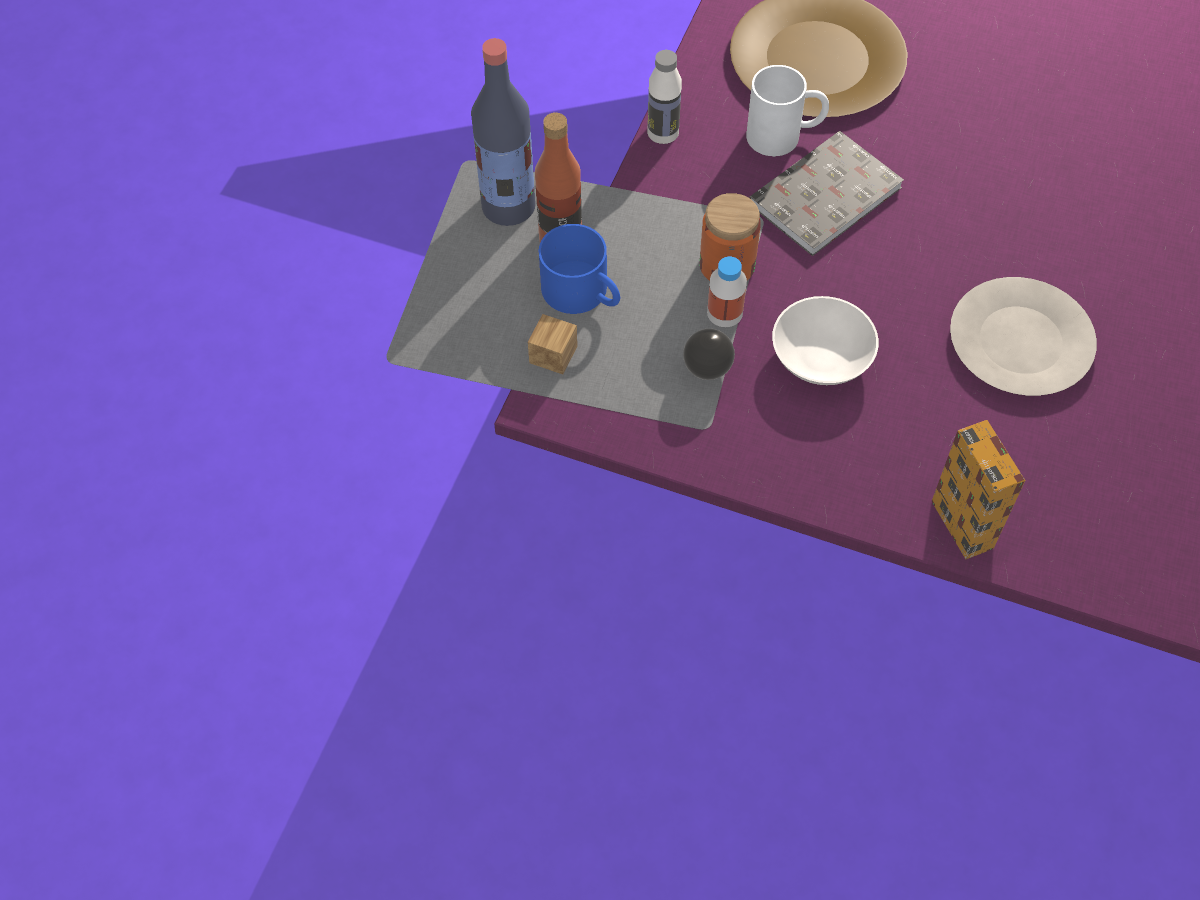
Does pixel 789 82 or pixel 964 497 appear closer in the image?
pixel 964 497

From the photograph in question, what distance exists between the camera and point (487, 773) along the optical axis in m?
2.643

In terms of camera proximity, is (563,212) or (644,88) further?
(644,88)

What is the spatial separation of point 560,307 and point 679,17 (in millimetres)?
1745

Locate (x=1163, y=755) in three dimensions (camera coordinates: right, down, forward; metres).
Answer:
(0.975, 0.529, 2.650)

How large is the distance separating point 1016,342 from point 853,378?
242 millimetres

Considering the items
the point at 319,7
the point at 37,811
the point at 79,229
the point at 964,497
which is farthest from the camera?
the point at 319,7

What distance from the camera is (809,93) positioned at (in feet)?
7.030

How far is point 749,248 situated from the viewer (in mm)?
2017

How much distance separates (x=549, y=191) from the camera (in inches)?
78.83

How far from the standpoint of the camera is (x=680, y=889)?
2538mm

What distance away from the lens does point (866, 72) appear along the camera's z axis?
2279 mm

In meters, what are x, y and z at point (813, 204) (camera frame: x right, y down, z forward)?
(0.297, -0.342, 2.133)

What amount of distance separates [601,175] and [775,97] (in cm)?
116.0

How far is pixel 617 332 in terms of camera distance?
80.49 inches

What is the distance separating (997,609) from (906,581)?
0.170 metres

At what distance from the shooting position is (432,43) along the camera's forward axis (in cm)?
353.9
